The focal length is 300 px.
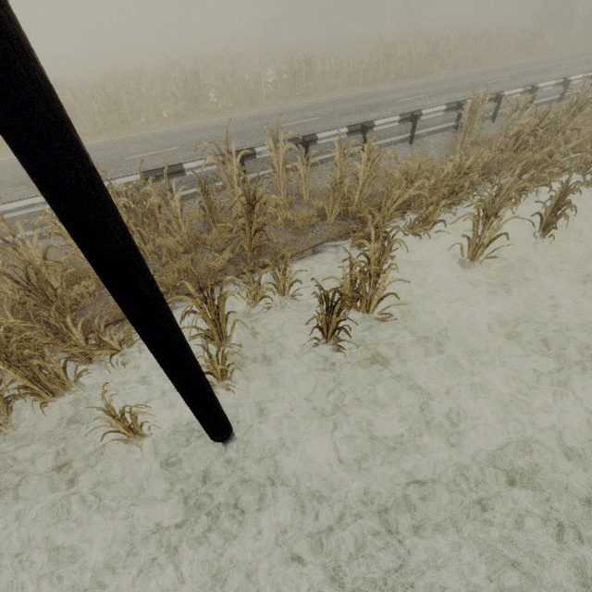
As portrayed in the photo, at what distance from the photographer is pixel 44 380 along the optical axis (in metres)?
4.01

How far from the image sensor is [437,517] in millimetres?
3348

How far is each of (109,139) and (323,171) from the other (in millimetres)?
9636

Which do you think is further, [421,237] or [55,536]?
[421,237]

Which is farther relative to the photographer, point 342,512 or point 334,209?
point 334,209

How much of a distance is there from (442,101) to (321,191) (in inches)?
383

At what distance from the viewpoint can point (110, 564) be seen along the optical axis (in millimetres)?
3158

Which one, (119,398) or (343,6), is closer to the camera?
(119,398)

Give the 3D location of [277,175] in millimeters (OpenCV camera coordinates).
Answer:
(-459, -2925, 7172)

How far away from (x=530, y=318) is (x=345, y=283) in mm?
3791

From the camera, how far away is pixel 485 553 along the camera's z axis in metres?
3.11

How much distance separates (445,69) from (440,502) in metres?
25.5

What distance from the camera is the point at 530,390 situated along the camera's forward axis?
14.5 feet

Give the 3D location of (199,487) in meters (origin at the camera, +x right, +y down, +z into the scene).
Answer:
(-1.19, 2.36, 3.64)

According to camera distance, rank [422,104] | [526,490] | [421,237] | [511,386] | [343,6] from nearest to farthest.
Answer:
[526,490]
[511,386]
[421,237]
[422,104]
[343,6]

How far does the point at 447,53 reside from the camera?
20.5 meters

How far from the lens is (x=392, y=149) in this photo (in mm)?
9852

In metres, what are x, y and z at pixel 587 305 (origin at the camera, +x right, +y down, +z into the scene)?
(5.48, 0.18, 5.56)

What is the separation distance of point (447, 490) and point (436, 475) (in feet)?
0.58

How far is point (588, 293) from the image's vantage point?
5.78 metres

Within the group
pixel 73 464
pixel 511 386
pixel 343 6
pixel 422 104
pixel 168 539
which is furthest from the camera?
pixel 343 6

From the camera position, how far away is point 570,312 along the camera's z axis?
548 centimetres

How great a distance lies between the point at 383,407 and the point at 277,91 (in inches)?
731
